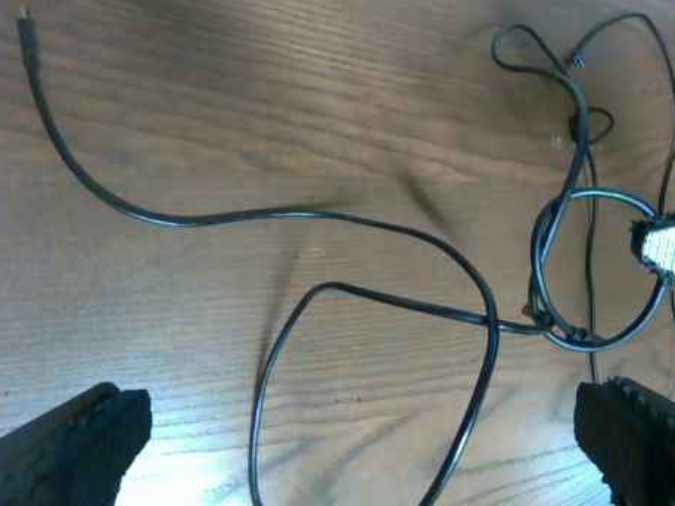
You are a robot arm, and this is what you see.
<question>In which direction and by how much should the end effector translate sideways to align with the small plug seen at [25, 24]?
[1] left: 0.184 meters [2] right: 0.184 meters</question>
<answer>[1]</answer>
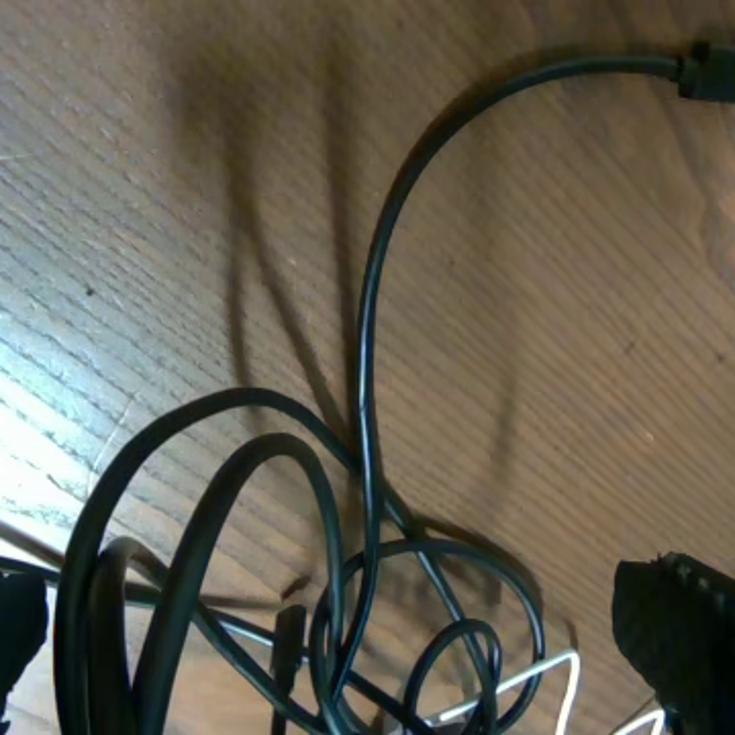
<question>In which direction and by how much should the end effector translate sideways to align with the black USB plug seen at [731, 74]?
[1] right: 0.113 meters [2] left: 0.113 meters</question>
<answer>[1]</answer>
